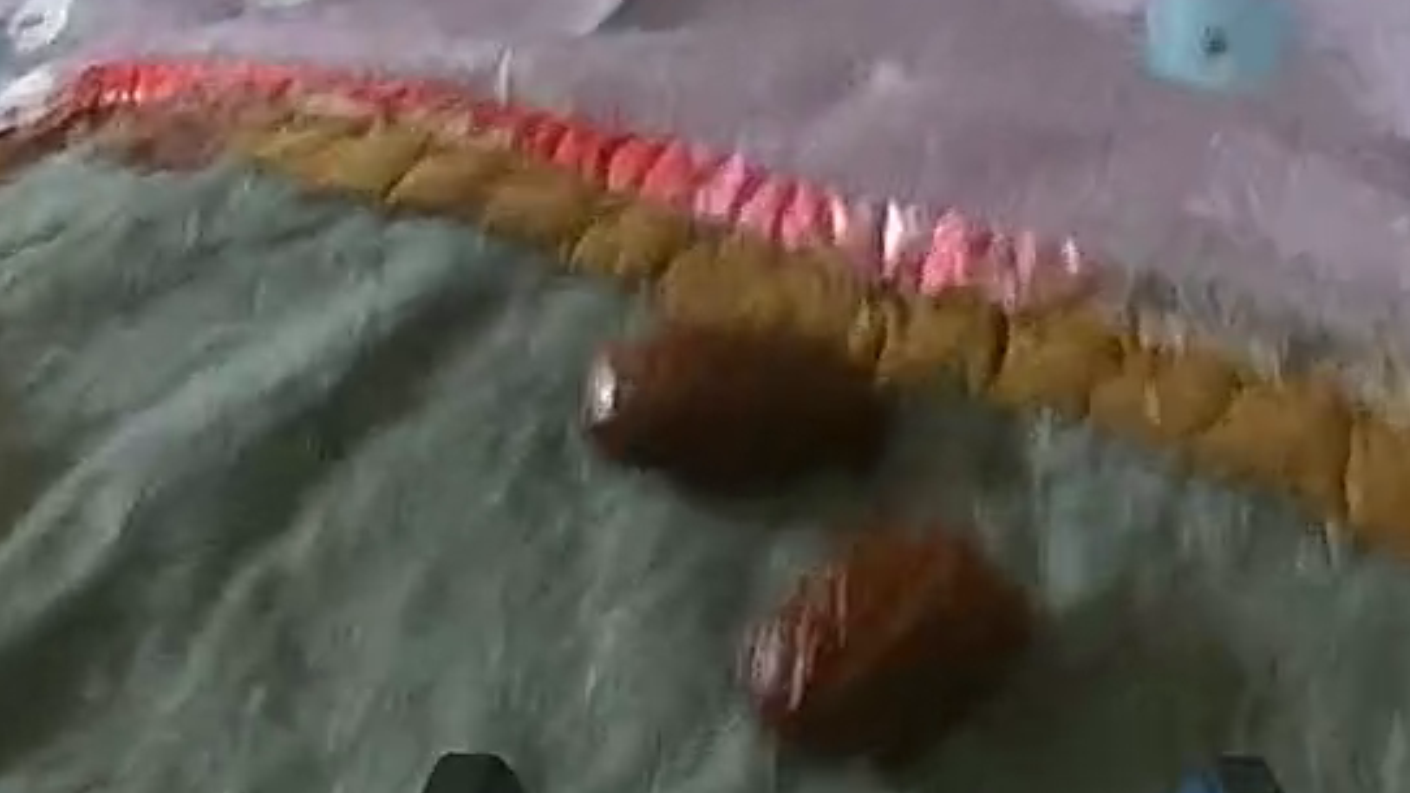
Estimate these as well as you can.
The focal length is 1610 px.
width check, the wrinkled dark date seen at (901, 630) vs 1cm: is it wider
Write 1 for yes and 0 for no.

1

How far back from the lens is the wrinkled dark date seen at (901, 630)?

It's roughly 6in from the lens.

